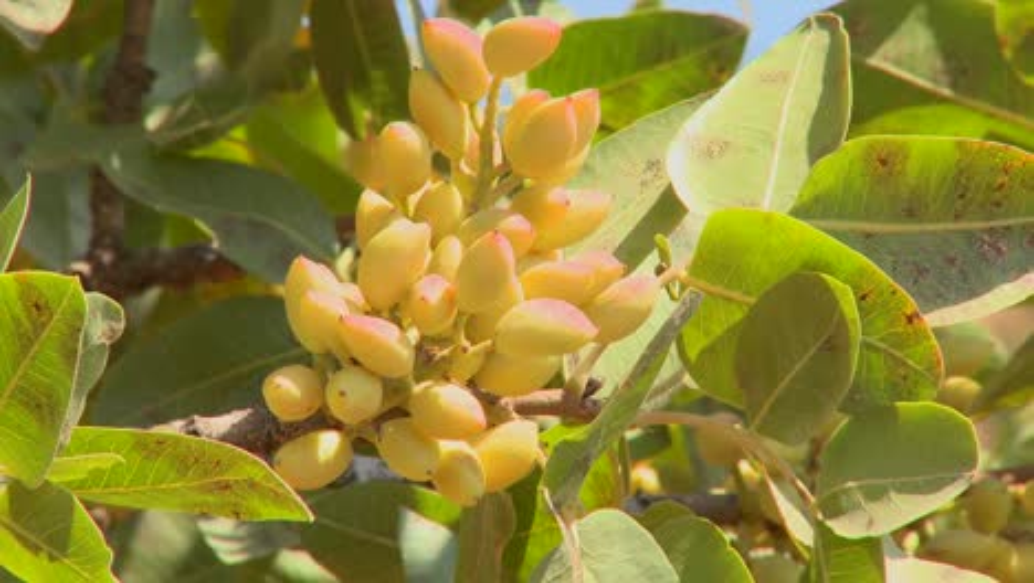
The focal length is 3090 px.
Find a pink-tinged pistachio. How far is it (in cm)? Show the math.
Position in the image: (542, 330)
Endpoints: (496, 332), (593, 325)
Size in pixels = √((593 − 496)² + (332 − 325)²) = 97 px
Real size ≈ 2.2 cm
Depth = focal length × real size / size in pixels = 3090 × 2.2 / 97 = 70.1 cm
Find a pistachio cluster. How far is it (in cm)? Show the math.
Position in the image: (454, 274)
Endpoints: (392, 469), (546, 23)
Size in pixels = √((546 − 392)² + (469 − 23)²) = 472 px
Real size ≈ 10.7 cm
Depth = focal length × real size / size in pixels = 3090 × 10.7 / 472 = 70.0 cm
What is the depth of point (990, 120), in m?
0.897
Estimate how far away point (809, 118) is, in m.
0.772
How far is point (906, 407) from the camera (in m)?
0.718
